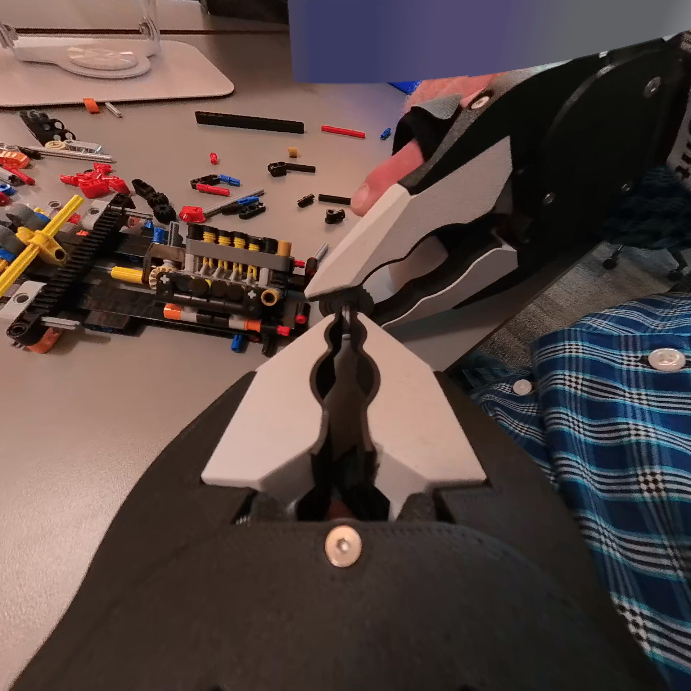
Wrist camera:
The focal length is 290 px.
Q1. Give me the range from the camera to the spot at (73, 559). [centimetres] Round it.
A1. That's 10 cm.

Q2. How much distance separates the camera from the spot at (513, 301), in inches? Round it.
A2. It's roughly 8 in from the lens.

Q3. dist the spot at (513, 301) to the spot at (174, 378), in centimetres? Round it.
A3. 22 cm or so.

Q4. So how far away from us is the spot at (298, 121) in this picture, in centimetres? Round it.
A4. Estimated at 32 cm.

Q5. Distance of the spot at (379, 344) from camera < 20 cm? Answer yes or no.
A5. yes

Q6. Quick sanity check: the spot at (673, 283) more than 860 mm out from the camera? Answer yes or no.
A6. yes

